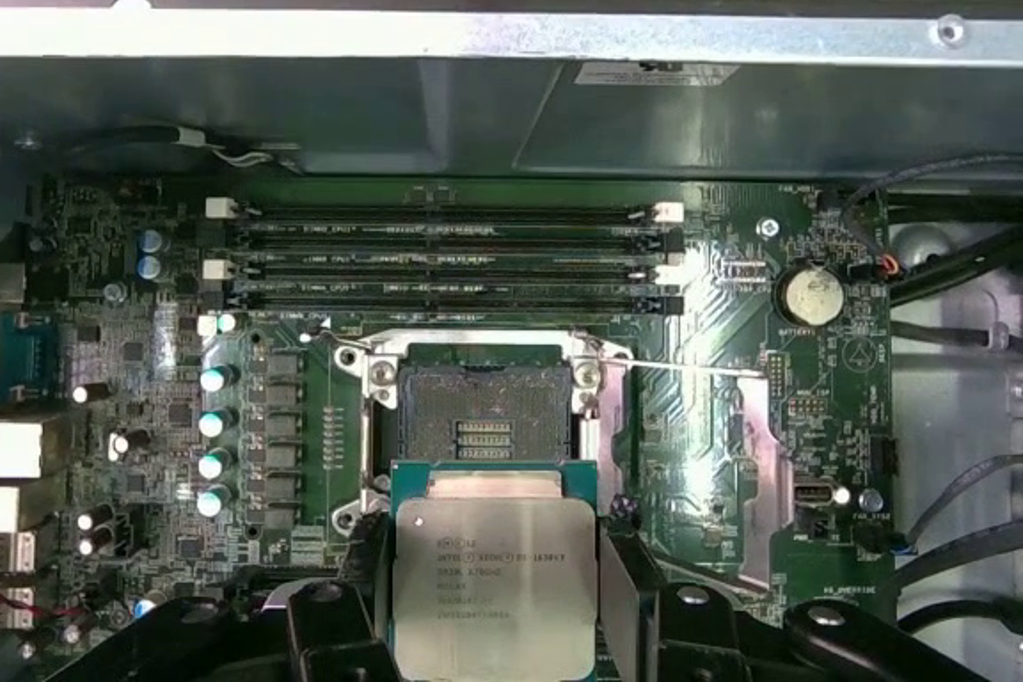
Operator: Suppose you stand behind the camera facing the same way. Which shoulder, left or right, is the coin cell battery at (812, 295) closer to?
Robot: right
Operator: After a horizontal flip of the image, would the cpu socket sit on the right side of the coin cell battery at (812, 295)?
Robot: yes
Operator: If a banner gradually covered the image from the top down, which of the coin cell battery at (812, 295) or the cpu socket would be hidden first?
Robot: the coin cell battery
